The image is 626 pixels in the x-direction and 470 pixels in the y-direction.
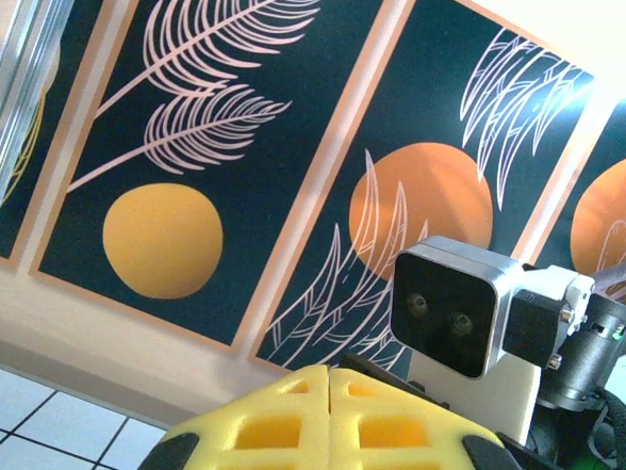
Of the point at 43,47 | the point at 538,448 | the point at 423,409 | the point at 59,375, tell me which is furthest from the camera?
the point at 59,375

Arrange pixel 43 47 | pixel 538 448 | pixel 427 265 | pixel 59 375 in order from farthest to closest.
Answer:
pixel 59 375 → pixel 43 47 → pixel 538 448 → pixel 427 265

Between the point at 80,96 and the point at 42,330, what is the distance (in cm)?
35.4

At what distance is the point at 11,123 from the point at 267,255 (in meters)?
0.398

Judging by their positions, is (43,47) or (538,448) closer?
(538,448)

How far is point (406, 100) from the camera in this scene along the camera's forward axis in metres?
0.621

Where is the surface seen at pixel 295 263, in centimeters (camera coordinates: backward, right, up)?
(-65.1, -2.7, -4.4)

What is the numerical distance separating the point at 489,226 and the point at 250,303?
1.290 feet

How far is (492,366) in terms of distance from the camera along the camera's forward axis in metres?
0.148

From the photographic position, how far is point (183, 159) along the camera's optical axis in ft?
2.030

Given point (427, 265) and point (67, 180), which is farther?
point (67, 180)

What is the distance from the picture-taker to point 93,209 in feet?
2.042

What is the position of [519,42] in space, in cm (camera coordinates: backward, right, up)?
(-61.7, 30.7, 28.7)

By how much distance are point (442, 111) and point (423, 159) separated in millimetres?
76

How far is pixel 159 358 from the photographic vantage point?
2.158 feet

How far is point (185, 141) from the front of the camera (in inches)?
24.21

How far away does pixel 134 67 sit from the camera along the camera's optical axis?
595 mm

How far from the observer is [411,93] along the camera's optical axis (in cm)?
62.0

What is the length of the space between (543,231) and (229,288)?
0.505 metres

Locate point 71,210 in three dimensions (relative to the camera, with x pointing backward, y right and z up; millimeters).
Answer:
(-621, -354, 36)

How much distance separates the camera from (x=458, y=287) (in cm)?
14.4

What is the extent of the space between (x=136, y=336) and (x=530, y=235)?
639mm

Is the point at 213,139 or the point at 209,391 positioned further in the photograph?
the point at 209,391
